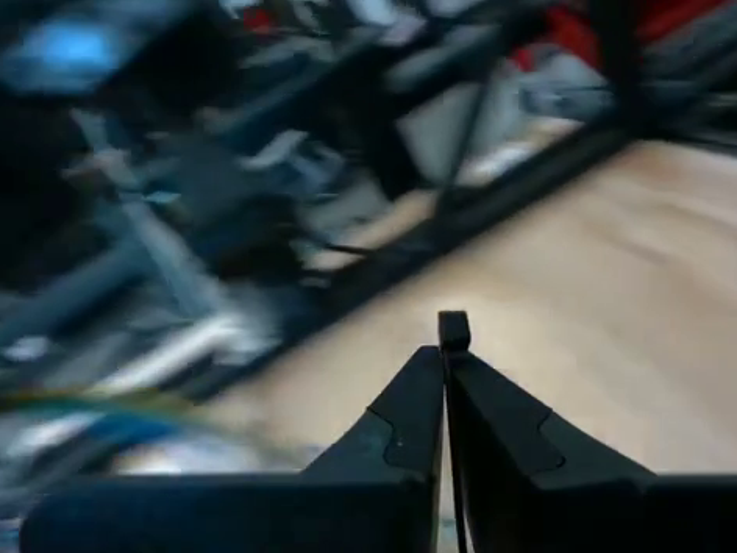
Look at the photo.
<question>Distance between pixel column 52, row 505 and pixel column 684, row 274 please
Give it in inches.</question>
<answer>13.6 in</answer>
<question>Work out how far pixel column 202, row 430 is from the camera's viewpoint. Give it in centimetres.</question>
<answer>44.7 cm</answer>
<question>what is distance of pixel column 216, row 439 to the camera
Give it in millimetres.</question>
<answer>424 mm</answer>
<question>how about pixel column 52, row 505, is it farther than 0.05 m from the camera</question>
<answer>No</answer>
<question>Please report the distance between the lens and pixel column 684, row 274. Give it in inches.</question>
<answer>11.9 in</answer>
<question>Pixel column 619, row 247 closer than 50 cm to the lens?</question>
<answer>Yes</answer>
